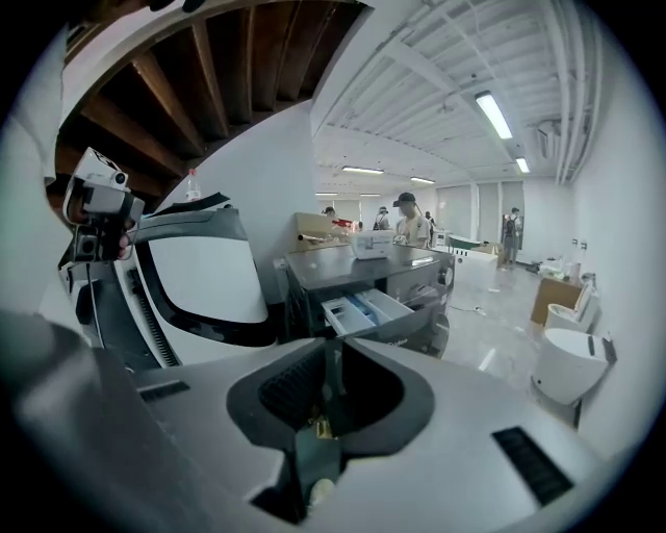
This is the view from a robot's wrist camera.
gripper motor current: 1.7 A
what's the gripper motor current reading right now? the gripper motor current is 1.7 A.
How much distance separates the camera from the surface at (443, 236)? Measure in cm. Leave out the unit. 390
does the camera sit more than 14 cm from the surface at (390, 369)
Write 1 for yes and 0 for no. 0
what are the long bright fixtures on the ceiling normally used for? they're used to light up the room.
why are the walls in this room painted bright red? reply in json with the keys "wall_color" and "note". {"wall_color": "white", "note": "the walls aren't red, they're white"}
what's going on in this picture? it's a fisheye view from a gripper in a bright white room, with a dark-topped table, a few people in the background and the underside of a wooden staircase overhead.
